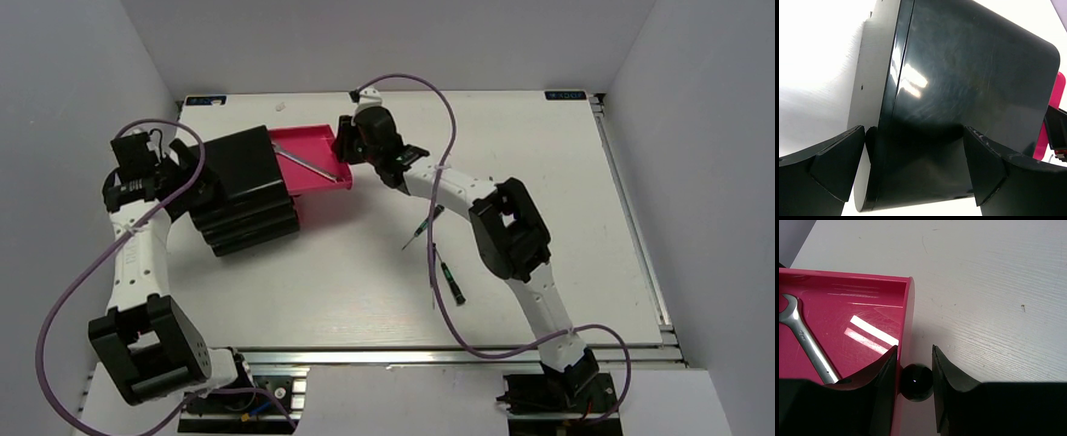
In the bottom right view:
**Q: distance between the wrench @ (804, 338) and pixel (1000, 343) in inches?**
Approximately 8.7in.

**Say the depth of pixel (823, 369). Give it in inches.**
Approximately 6.4in.

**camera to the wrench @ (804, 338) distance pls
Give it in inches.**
Approximately 6.7in.

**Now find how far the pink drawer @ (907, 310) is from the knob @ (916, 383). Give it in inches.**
Approximately 2.2in.

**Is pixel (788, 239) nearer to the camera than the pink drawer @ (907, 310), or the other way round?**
The pink drawer @ (907, 310).

